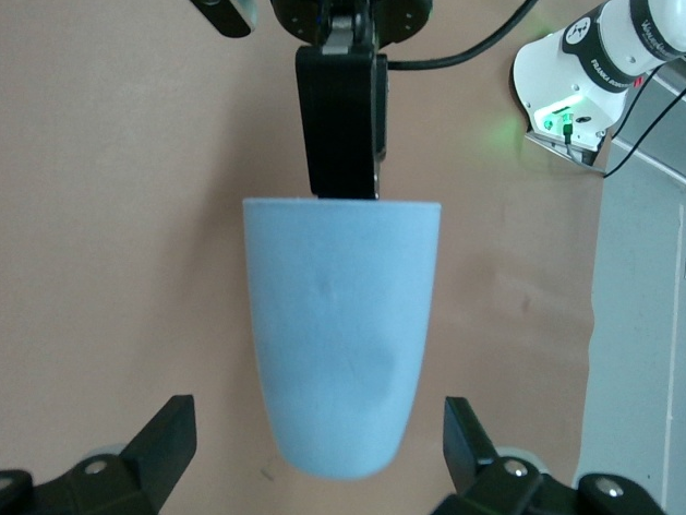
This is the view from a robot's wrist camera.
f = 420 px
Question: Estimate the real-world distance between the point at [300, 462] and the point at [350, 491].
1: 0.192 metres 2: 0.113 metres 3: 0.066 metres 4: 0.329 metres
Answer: 4

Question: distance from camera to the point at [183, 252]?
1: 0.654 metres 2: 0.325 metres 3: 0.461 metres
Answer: 3

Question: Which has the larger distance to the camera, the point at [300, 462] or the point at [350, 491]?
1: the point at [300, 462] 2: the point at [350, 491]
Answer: 2

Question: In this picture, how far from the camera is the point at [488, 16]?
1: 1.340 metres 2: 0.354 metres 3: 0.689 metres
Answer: 3

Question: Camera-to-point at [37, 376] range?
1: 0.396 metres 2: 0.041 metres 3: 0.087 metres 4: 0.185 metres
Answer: 1

